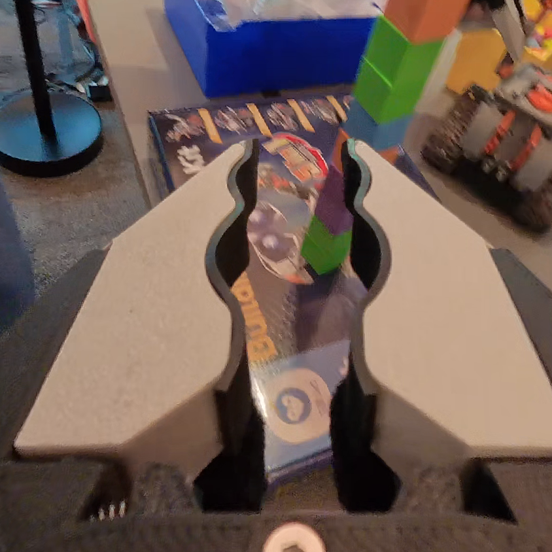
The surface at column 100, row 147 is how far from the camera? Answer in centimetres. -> The surface at column 100, row 147 sits about 190.7 centimetres away.
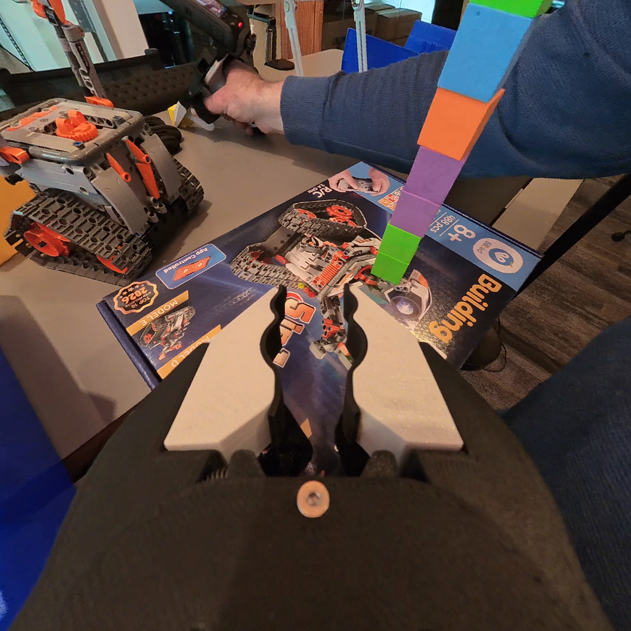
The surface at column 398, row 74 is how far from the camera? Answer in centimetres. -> The surface at column 398, row 74 sits about 29.1 centimetres away.
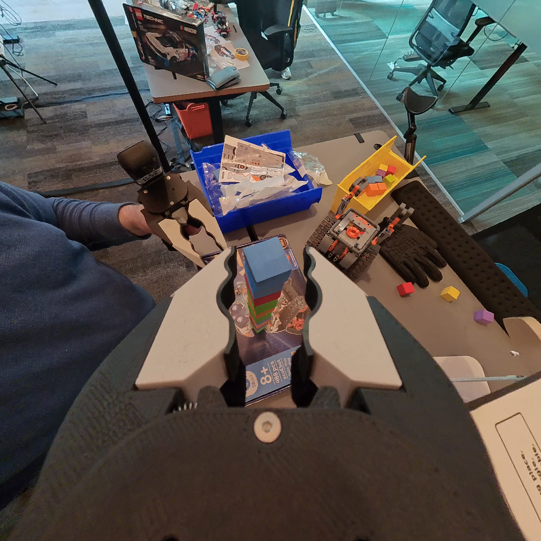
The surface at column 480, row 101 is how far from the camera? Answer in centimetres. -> The surface at column 480, row 101 sits about 275.3 centimetres away.
